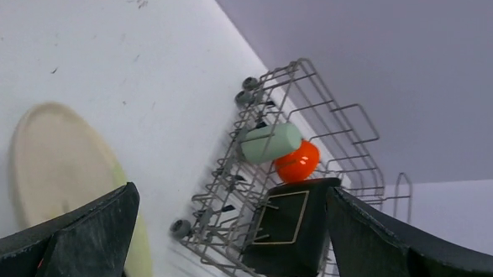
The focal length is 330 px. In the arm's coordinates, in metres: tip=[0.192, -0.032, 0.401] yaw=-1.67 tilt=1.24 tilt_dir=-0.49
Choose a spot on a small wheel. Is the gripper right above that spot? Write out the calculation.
Small wheel: pixel (180, 227)
Spot straight below the gripper: (8, 203)
Error right in the picture ~ 0.245 m
Error up in the picture ~ -0.031 m
Picture right, in the arm's axes = (cos(yaw), sin(yaw)) = (cos(-1.67), sin(-1.67)) = (-0.099, -0.995)
Picture up, in the arm's axes = (-sin(yaw), cos(yaw)) = (0.995, -0.099)
Move = error right * picture right + error up * picture up = 0.245 * (-0.099, -0.995) + (-0.031) * (0.995, -0.099) = (-0.055, -0.241) m
Goal = tip + move = (0.192, -0.032) + (-0.055, -0.241) = (0.137, -0.273) m
Length of the move = sqrt((-0.055)**2 + (-0.241)**2) = 0.247 m
Lined up (within 0.02 m)? 0.247 >= 0.02, so no
